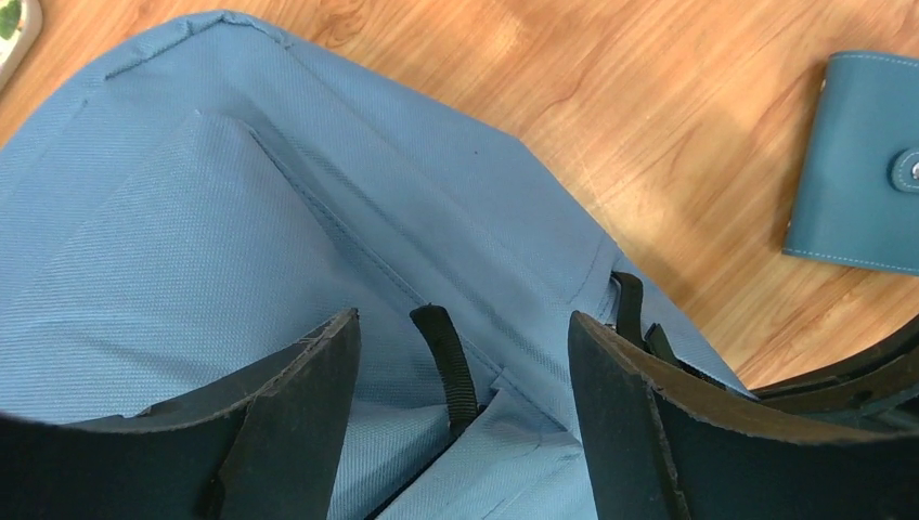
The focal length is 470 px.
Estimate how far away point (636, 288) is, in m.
0.18
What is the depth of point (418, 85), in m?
0.25
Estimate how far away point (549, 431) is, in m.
0.17
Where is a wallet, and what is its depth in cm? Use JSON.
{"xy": [856, 203], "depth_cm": 23.7}
